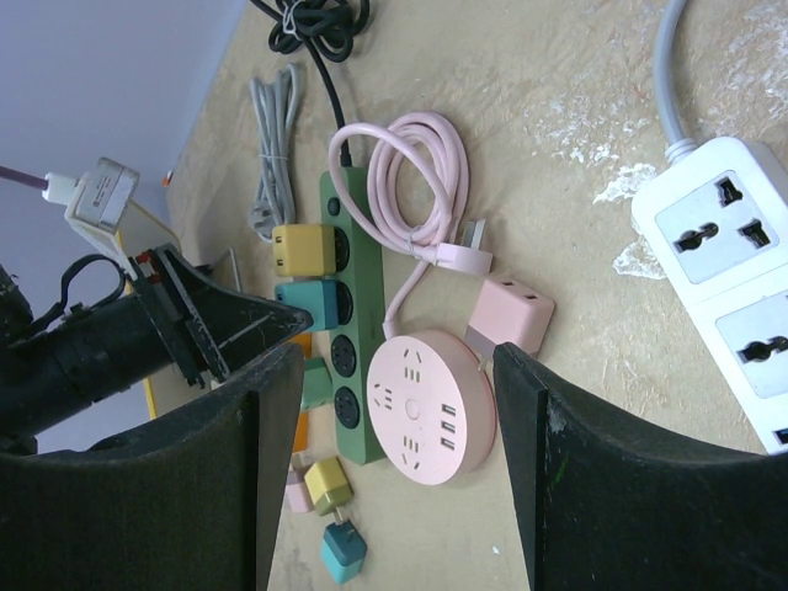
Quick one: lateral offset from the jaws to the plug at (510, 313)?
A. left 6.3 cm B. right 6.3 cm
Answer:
B
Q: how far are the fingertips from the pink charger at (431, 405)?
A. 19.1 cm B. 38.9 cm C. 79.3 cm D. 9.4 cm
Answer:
A
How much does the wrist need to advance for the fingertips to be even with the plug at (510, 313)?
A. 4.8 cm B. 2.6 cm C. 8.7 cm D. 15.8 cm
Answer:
C
